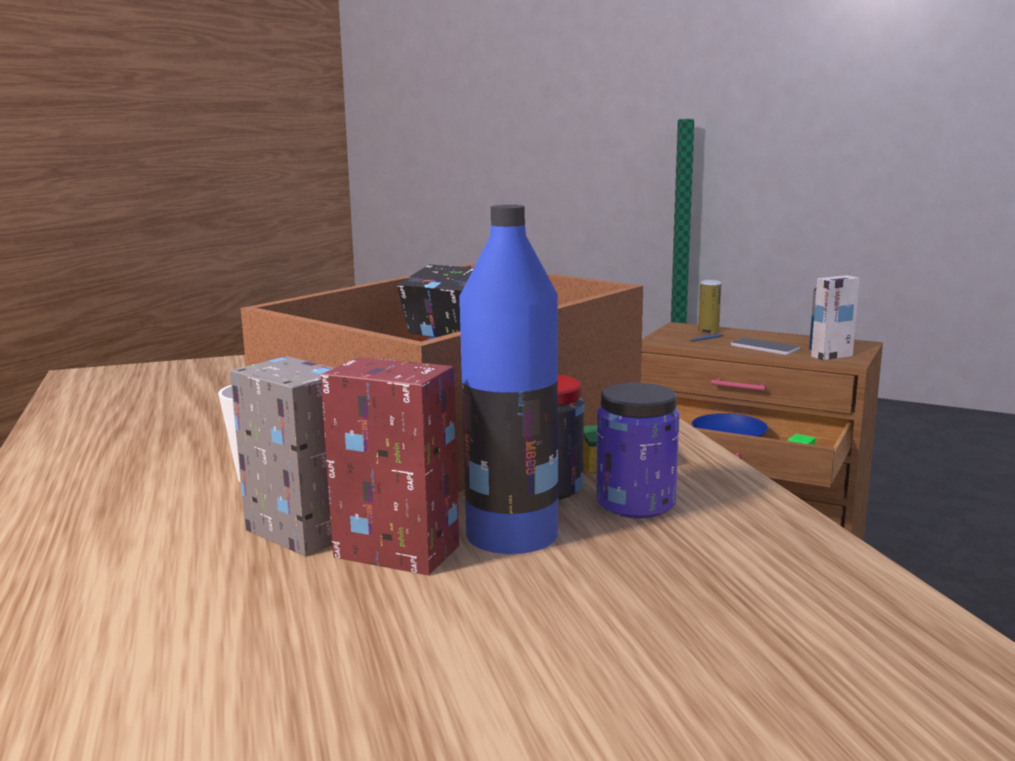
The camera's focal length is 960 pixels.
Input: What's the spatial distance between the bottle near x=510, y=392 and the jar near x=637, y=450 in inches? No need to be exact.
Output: 6 inches
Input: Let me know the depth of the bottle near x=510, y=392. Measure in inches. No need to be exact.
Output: 33 inches
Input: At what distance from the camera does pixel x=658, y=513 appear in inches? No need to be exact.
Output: 38 inches
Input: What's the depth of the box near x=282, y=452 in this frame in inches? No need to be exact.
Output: 34 inches
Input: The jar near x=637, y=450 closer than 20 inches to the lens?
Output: No
